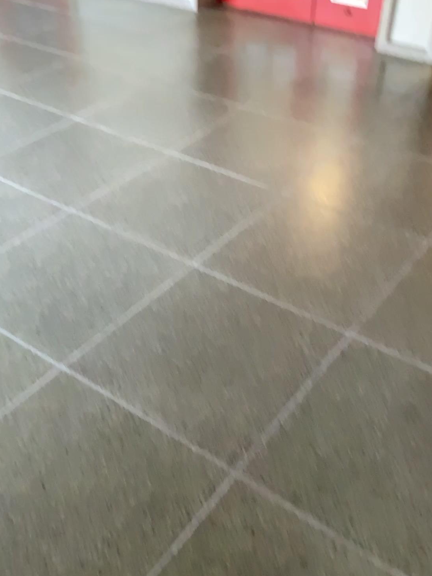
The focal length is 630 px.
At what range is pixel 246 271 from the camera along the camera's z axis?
7.91 ft

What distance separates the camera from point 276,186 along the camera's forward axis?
2952mm

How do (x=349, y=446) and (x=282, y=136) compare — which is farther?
(x=282, y=136)

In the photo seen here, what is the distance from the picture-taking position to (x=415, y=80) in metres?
4.15

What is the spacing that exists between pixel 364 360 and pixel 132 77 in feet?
8.85

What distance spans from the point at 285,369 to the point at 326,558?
0.64 meters

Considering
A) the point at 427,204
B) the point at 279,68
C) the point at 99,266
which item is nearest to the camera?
the point at 99,266

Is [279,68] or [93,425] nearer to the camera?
[93,425]

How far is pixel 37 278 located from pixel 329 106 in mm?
2170

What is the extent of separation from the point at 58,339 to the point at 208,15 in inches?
142

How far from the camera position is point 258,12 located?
4.92 m

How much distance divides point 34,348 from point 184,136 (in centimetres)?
170

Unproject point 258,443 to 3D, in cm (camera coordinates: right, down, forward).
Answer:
(12, 44, 177)

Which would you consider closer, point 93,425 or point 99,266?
point 93,425

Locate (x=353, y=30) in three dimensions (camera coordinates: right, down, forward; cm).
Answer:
(102, -193, 473)

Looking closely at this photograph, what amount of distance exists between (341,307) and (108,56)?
112 inches

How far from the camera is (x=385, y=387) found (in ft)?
6.42

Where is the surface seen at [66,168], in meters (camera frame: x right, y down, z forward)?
(-0.73, -0.58, 3.07)

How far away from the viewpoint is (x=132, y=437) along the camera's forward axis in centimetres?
179

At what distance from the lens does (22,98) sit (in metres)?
3.80

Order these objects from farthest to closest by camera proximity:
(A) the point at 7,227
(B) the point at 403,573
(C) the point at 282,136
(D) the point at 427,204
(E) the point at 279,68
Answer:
(E) the point at 279,68
(C) the point at 282,136
(D) the point at 427,204
(A) the point at 7,227
(B) the point at 403,573

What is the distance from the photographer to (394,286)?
7.75 feet

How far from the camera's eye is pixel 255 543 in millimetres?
1531
